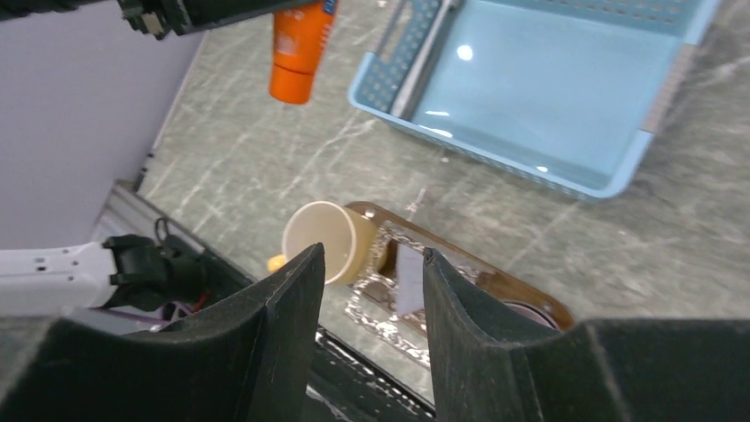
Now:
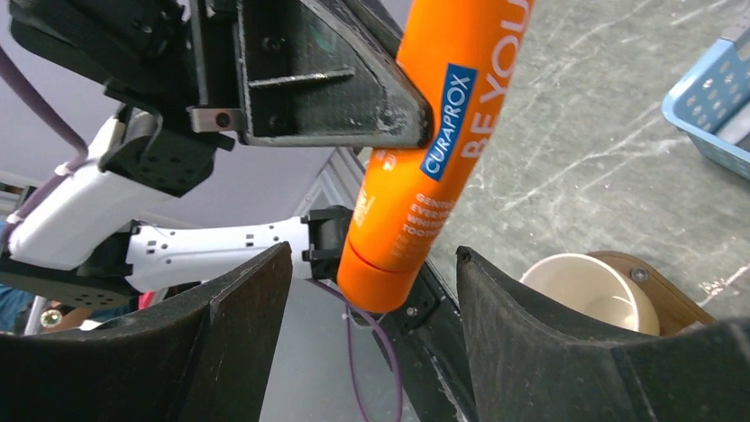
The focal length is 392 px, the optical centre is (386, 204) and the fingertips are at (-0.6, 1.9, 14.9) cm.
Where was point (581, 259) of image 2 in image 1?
[320, 204]
